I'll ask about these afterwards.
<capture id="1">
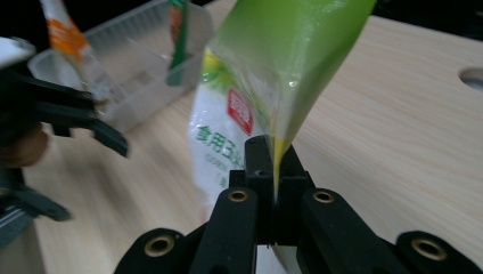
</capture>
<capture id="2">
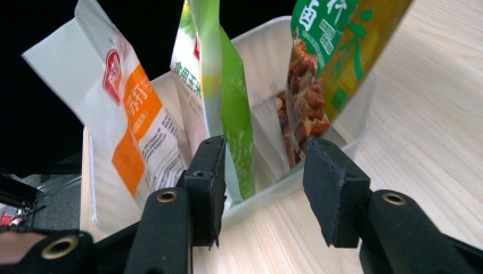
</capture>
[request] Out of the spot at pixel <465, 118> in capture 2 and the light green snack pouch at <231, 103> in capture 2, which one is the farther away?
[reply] the spot at pixel <465, 118> in capture 2
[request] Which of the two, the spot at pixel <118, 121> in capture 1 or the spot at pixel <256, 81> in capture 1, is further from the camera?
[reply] the spot at pixel <118, 121> in capture 1
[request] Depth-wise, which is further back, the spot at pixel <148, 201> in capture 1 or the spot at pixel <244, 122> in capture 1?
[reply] the spot at pixel <148, 201> in capture 1
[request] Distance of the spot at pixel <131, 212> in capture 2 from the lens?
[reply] 23 centimetres
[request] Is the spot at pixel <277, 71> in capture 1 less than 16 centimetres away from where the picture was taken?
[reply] yes
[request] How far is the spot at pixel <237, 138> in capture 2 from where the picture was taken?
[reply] 19 centimetres
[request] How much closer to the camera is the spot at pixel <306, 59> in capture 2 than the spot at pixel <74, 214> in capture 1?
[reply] 7 centimetres
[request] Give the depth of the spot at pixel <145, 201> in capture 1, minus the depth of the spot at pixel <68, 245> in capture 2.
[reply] 22 centimetres
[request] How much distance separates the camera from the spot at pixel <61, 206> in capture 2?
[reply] 114 centimetres
